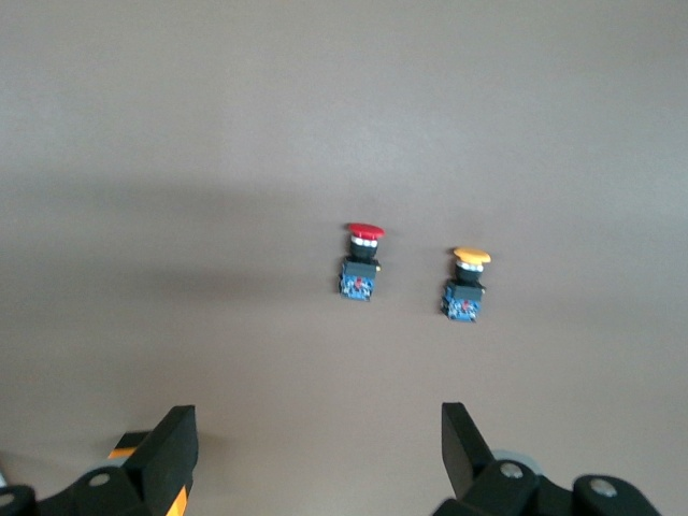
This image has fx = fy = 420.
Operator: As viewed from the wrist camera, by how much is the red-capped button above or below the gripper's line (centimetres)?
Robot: Up: 5.7 centimetres
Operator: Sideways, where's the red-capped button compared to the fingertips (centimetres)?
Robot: Right: 3.4 centimetres
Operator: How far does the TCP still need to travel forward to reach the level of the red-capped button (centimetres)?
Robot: 27.2 centimetres
